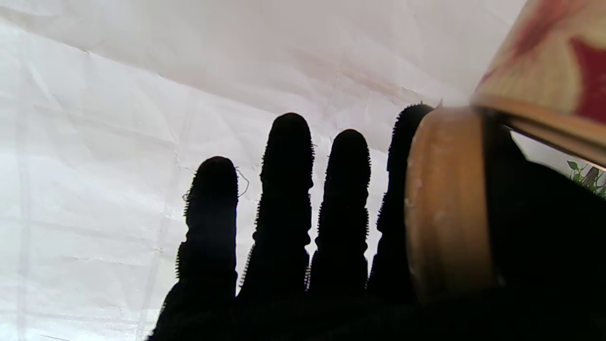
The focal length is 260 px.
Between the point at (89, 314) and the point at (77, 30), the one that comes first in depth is the point at (77, 30).
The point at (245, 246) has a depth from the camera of 28.4 cm.
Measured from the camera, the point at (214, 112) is 23.6 cm away.
